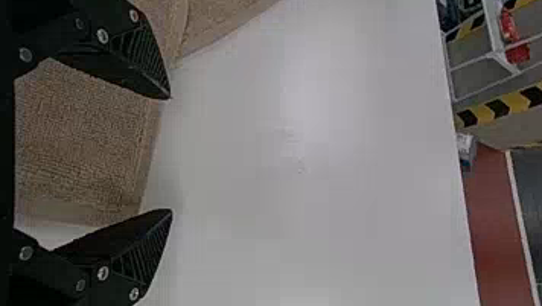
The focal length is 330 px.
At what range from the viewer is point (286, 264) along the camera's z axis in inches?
10.84

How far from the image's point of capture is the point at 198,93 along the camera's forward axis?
271 mm

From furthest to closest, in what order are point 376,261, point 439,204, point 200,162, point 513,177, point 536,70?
point 513,177 > point 536,70 > point 439,204 > point 376,261 > point 200,162

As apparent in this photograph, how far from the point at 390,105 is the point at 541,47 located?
6.506 ft

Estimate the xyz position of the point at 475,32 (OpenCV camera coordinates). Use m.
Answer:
(1.362, -0.802, 2.101)

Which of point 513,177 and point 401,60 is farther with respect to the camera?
point 513,177

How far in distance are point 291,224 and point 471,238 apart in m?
2.10

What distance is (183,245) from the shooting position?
23.6cm

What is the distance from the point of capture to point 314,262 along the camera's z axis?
291 millimetres

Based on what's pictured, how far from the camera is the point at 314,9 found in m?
0.38

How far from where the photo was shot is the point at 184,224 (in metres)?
0.24

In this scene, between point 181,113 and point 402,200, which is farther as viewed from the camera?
point 402,200

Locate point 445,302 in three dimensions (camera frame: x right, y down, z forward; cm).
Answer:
(20.7, 17.7, 37.7)

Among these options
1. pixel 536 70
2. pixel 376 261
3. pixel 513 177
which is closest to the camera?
pixel 376 261

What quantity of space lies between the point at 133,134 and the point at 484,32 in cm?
247.0

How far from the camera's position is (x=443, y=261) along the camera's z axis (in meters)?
0.40

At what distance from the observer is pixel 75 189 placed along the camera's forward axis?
0.21 metres

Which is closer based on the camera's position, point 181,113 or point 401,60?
point 181,113

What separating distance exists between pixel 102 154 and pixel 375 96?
0.31 metres

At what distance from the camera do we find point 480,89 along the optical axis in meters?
1.98

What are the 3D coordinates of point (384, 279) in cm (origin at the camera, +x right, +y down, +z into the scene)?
(11.7, 13.0, 33.4)

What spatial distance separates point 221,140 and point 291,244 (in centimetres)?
10.6

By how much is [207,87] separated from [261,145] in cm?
6.6
